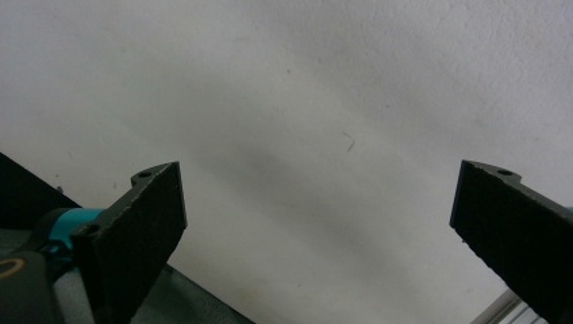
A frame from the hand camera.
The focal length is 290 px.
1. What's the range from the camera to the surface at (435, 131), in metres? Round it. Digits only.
0.13
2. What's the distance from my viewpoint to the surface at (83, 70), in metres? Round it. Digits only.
0.13
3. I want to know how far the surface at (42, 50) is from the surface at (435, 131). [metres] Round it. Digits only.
0.18
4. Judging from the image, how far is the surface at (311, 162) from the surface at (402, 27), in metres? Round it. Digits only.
0.07
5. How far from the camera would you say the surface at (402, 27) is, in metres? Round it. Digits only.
0.12
